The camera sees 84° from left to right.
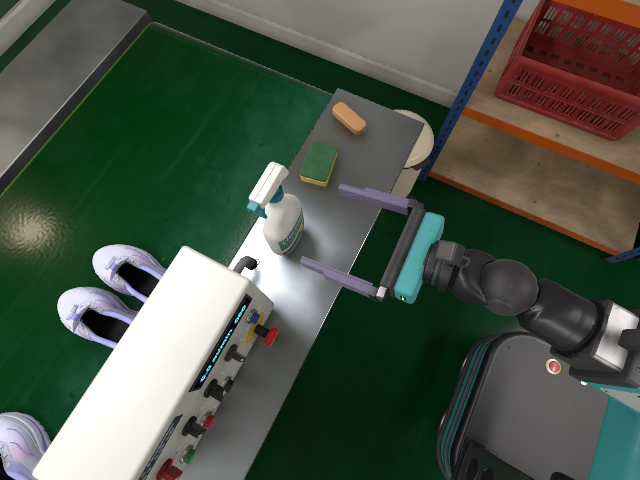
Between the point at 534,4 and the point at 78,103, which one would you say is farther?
the point at 534,4

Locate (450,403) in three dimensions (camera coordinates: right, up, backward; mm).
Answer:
(468, -587, -1270)

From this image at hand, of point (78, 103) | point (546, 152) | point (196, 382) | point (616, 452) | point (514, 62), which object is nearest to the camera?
point (196, 382)

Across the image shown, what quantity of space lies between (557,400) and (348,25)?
171.6 cm

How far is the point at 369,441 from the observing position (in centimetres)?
132.6

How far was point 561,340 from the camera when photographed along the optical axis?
17.08 inches

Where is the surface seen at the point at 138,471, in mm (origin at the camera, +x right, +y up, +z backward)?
(-226, -288, -440)

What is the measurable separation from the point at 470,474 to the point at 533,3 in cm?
151.5

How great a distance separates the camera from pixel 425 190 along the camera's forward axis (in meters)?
1.64

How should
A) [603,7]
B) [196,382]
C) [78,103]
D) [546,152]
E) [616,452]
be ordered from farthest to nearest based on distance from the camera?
[546,152] > [78,103] > [603,7] > [616,452] > [196,382]

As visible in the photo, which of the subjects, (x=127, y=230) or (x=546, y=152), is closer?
(x=127, y=230)

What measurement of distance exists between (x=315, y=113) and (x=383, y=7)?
3.054ft

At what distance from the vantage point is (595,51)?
116.7 cm

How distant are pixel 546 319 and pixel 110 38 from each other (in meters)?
1.22

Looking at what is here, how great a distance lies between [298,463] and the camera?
1309 millimetres

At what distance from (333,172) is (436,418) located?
3.480 ft

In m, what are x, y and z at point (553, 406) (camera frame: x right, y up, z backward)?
(0.729, -0.520, -1.104)

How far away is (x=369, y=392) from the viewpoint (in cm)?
137.9

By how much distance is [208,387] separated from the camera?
54.3cm

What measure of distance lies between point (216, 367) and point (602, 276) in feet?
5.43

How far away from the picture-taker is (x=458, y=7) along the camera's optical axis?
134.8cm

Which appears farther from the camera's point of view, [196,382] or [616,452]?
[616,452]

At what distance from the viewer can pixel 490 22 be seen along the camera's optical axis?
134.0cm
